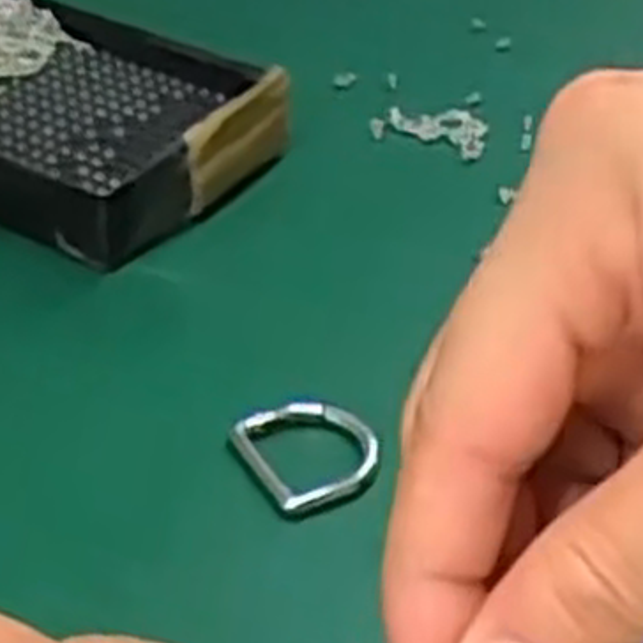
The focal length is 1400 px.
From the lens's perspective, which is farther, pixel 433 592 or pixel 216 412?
pixel 216 412

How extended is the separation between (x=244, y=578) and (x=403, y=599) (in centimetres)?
11.1

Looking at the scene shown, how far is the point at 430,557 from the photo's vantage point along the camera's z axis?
0.703ft

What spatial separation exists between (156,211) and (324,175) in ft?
0.227

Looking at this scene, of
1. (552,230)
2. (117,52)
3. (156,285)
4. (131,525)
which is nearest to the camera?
(552,230)

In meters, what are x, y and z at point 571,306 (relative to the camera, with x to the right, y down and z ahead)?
(0.036, -0.002, 0.205)

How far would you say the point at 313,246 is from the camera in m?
0.419

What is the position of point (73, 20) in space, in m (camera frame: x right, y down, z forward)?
(-0.084, -0.101, 0.479)

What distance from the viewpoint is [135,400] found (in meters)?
0.355

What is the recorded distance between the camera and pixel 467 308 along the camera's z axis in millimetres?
210

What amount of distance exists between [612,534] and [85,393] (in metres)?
0.187

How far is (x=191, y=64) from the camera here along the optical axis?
0.460 metres

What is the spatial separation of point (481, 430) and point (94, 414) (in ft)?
0.529

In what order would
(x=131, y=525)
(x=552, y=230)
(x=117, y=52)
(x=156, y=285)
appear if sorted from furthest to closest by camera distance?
(x=117, y=52), (x=156, y=285), (x=131, y=525), (x=552, y=230)

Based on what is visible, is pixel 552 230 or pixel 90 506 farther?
pixel 90 506

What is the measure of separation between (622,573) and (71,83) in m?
0.306

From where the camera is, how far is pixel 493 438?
0.210 metres

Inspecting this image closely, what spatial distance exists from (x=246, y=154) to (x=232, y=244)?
0.030 meters

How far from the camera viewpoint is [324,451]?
34.1cm

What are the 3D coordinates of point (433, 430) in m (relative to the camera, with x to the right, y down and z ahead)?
(0.017, 0.017, 0.214)

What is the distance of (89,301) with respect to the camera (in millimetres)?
385

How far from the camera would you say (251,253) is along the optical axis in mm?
411

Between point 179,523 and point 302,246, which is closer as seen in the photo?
point 179,523
